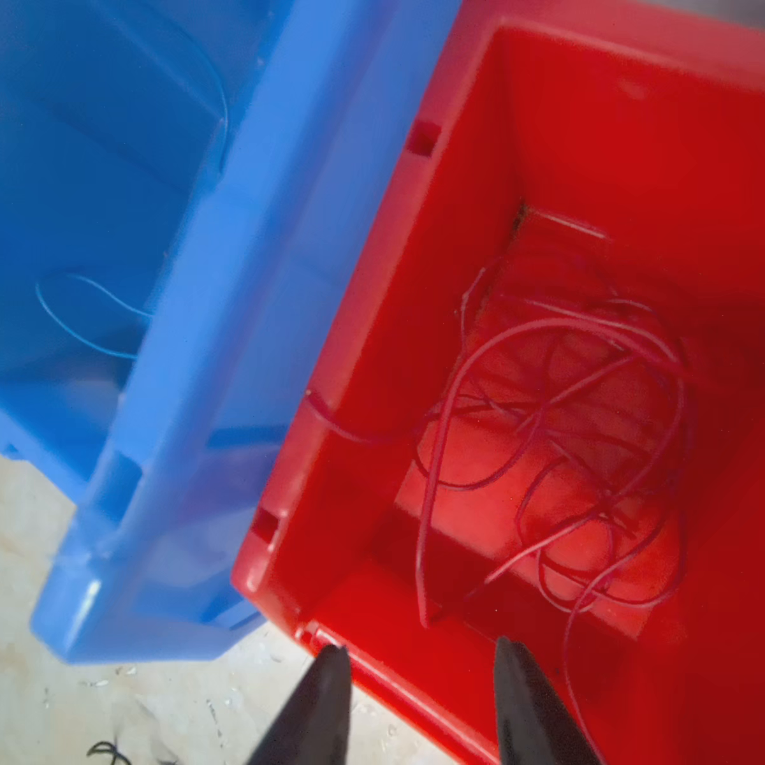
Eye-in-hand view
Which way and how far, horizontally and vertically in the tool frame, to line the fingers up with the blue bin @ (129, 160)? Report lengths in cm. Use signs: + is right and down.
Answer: [-11.7, -9.4]
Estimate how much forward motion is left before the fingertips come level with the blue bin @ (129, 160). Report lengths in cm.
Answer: 12.6
